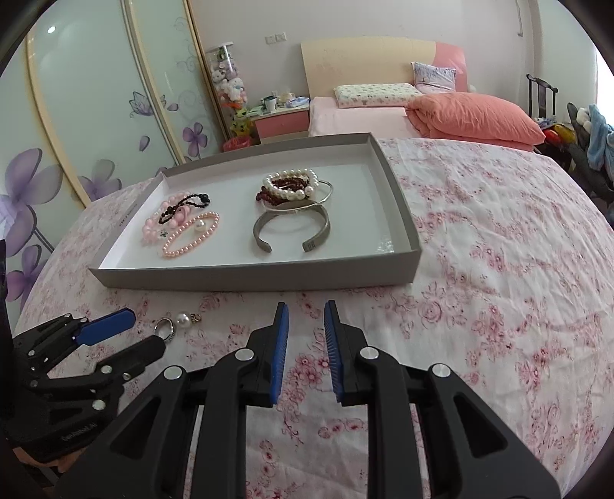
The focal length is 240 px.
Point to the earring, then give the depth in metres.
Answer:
(184,319), 0.154 metres

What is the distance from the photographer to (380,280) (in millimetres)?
149

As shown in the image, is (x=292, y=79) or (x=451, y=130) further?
(x=292, y=79)

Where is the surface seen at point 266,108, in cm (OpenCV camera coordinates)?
(-32.8, -115.1, 168.2)

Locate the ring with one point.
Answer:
(165,329)

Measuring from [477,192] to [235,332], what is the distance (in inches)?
10.83

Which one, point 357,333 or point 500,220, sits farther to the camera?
point 500,220

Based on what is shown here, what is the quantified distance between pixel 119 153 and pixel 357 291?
4.433 feet

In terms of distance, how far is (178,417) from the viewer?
4.6 cm

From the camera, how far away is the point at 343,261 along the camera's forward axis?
0.136m

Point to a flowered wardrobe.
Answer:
(96,115)

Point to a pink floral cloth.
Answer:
(499, 268)

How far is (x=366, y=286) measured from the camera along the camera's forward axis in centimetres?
15.8

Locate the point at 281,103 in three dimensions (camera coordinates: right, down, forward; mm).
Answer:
(-204, -1207, 1691)

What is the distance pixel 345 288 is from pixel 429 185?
0.161 metres

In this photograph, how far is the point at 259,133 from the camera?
1.754 m

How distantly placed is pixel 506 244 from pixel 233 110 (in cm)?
215.6

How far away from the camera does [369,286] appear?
15.4 centimetres

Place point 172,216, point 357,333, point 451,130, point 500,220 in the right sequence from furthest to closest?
point 451,130
point 172,216
point 500,220
point 357,333

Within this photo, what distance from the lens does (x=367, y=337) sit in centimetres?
13.4

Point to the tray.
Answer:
(253,276)

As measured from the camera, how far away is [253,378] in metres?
0.067
